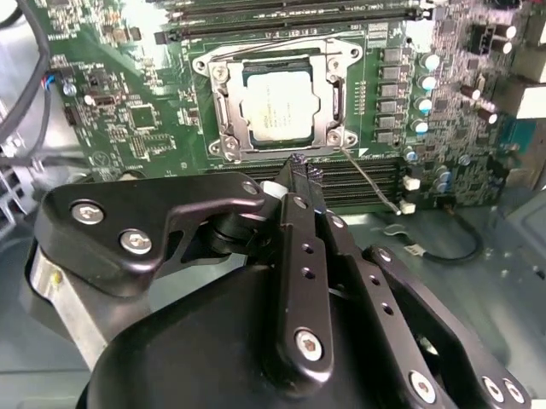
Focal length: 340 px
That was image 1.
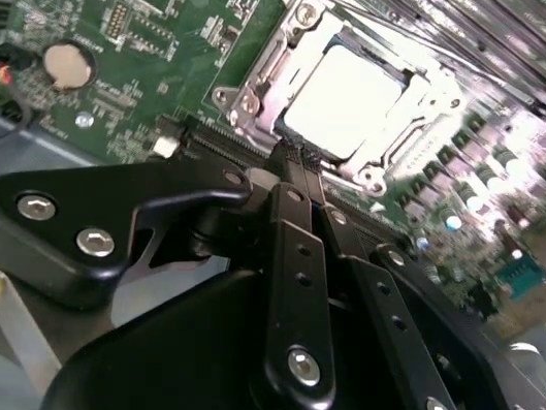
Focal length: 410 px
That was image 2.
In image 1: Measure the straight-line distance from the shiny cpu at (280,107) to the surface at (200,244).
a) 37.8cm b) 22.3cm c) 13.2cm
c)
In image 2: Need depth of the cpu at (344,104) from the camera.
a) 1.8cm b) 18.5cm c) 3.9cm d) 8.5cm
b)
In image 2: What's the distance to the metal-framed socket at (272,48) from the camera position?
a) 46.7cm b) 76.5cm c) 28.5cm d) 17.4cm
d)
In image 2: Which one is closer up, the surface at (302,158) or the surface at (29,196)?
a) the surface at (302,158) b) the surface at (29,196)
b)
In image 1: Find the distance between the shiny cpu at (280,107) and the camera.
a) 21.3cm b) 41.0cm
a)
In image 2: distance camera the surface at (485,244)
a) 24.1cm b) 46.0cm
a)
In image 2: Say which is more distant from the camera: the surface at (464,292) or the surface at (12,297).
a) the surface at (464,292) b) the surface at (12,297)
a)
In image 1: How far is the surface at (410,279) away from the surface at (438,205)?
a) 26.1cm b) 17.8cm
b)
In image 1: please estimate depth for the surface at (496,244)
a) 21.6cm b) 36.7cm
a)
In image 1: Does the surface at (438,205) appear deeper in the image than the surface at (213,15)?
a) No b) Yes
b)
